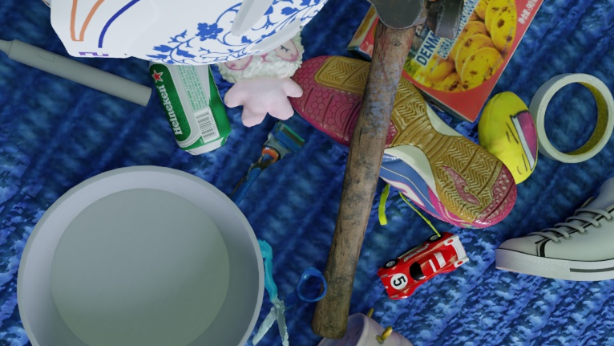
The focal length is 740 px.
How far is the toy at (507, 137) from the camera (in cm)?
74.1
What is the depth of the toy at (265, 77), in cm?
67.4
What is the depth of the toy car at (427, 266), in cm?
76.5
